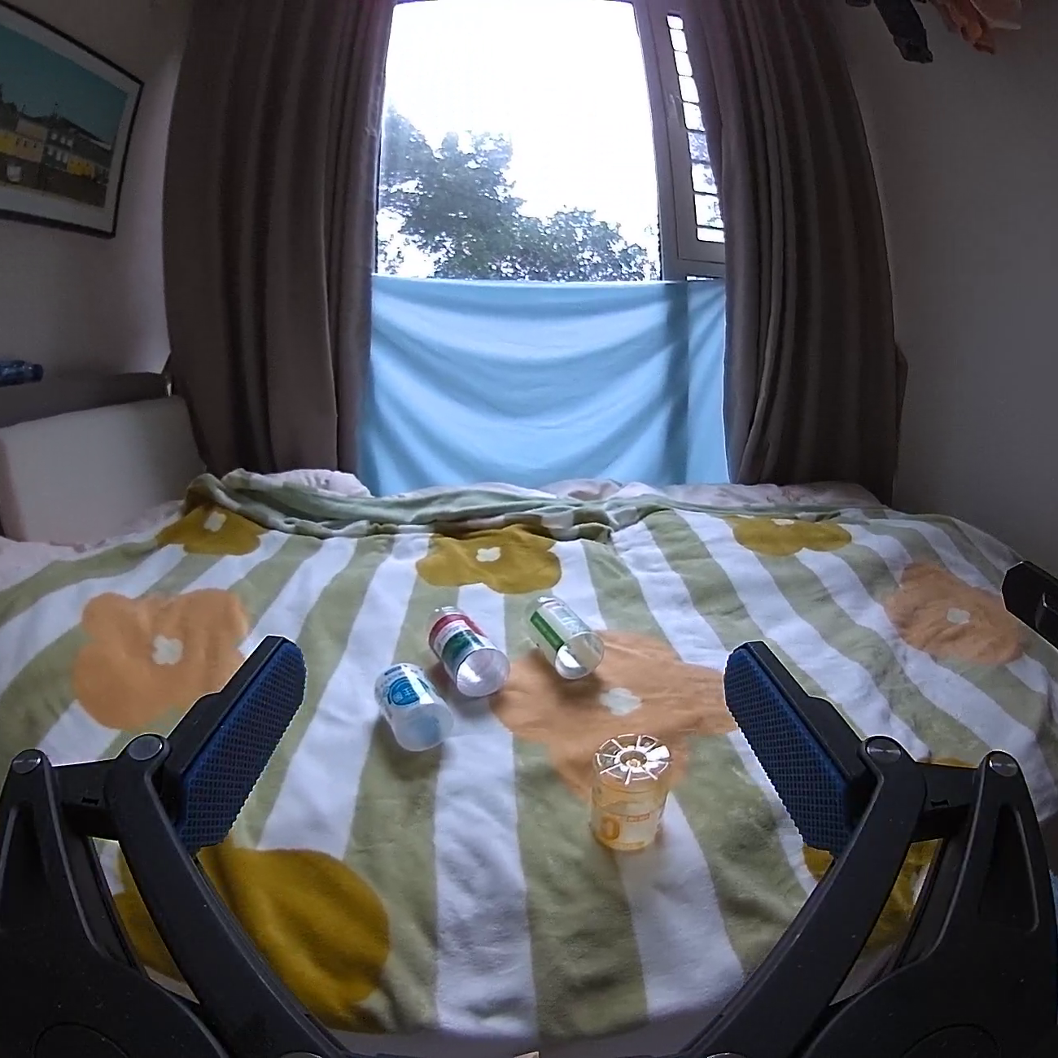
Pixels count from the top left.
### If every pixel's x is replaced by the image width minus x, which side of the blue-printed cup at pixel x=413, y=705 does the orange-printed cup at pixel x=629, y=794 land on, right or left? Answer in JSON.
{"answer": "left"}

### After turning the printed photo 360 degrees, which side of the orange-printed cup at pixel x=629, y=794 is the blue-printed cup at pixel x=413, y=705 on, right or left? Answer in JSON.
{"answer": "left"}

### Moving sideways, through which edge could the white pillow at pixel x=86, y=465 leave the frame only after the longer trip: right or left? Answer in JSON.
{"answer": "right"}

